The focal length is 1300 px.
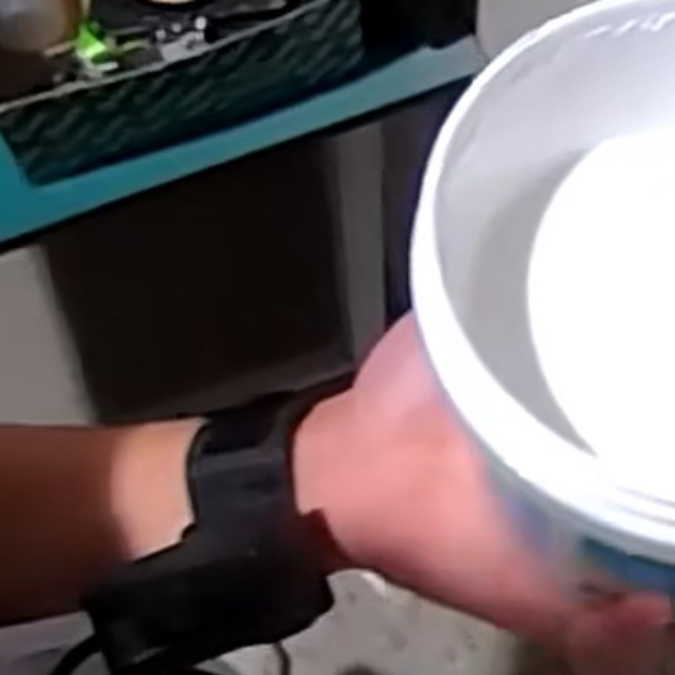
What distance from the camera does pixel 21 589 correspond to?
0.421 m

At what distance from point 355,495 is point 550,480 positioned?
12.8 cm

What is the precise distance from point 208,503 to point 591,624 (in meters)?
0.118

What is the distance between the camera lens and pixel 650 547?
10.12 inches

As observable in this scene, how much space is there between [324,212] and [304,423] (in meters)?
0.497

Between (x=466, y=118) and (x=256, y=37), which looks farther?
(x=256, y=37)

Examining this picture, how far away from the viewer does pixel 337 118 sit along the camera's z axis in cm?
91.1

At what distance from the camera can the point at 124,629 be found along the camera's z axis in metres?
0.375

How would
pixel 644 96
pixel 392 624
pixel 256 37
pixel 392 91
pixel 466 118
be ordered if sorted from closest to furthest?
pixel 466 118, pixel 644 96, pixel 256 37, pixel 392 91, pixel 392 624

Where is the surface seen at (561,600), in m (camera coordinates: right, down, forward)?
(0.062, 0.072, 0.359)

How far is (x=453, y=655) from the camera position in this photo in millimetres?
1456

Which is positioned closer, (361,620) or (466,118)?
(466,118)

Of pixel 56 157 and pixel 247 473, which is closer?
pixel 247 473

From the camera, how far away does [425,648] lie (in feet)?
4.826

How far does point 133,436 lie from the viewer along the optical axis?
42.9cm

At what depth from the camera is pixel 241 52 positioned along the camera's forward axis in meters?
0.820

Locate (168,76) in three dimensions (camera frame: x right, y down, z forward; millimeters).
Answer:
(-105, -163, 805)

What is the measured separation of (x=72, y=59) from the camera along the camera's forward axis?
0.886 meters

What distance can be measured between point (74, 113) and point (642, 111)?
21.19 inches

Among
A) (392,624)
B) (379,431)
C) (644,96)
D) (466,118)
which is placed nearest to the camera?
(466,118)

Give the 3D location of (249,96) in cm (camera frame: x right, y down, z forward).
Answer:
(-6.0, -16.4, 88.0)

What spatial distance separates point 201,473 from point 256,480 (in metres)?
0.021

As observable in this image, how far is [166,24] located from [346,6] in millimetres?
127
